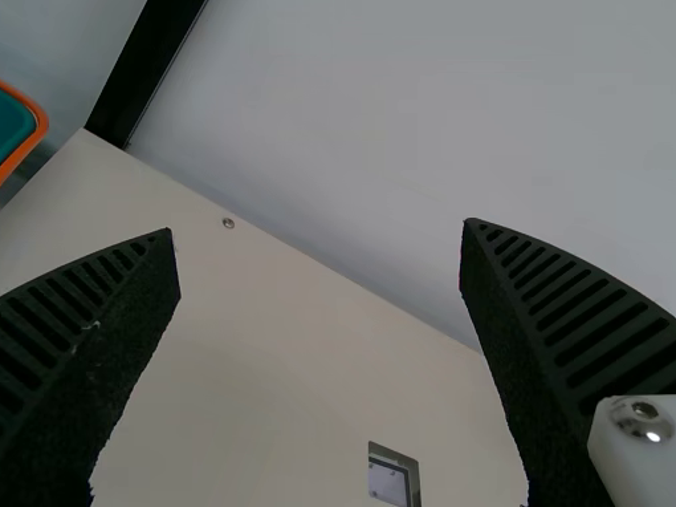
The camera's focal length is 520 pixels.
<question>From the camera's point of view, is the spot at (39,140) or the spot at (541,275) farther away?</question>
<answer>the spot at (39,140)</answer>
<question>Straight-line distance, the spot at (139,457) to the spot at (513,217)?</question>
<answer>46.6 centimeters</answer>
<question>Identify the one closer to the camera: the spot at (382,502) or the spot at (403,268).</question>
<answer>the spot at (382,502)</answer>
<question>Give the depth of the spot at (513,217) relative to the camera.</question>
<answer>61.4 centimeters</answer>
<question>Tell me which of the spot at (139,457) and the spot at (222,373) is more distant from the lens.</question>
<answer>the spot at (222,373)</answer>
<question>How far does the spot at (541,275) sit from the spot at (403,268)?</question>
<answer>57.1 centimeters</answer>
